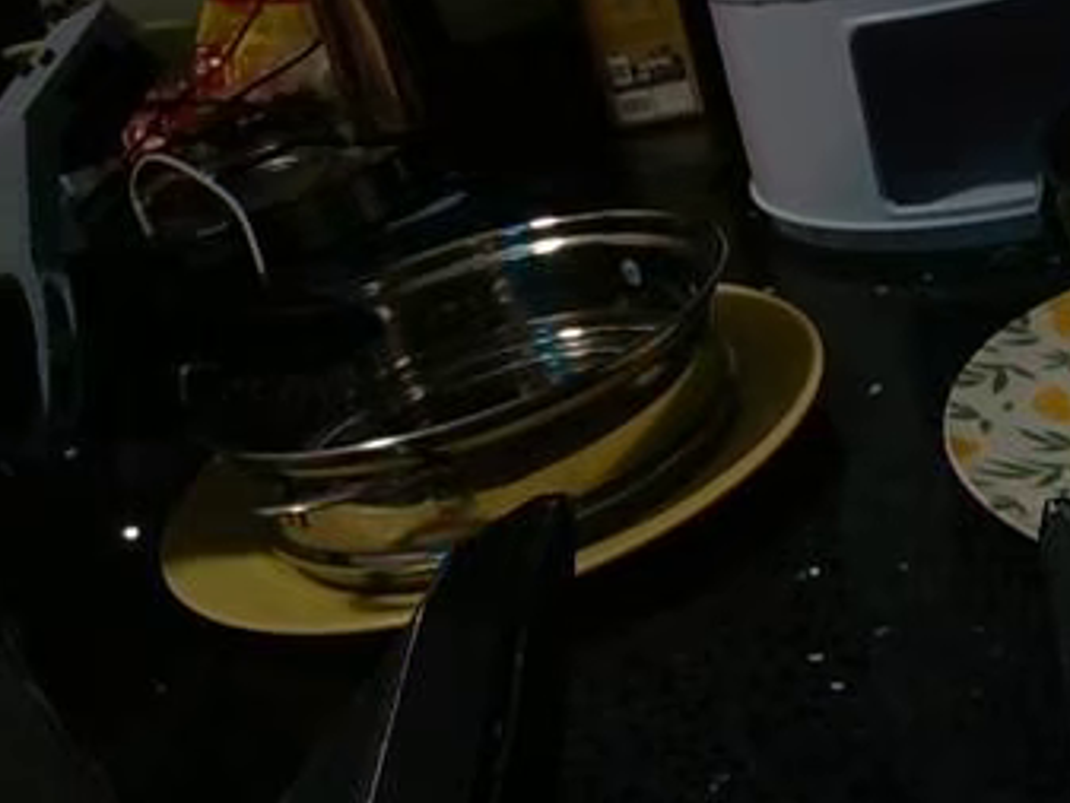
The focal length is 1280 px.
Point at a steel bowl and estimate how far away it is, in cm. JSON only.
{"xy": [503, 350], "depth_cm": 43.5}
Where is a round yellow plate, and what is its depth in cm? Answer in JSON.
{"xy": [220, 566], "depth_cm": 38.1}
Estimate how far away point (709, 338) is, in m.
0.386
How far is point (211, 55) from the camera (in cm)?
103.4
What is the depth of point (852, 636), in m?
0.297
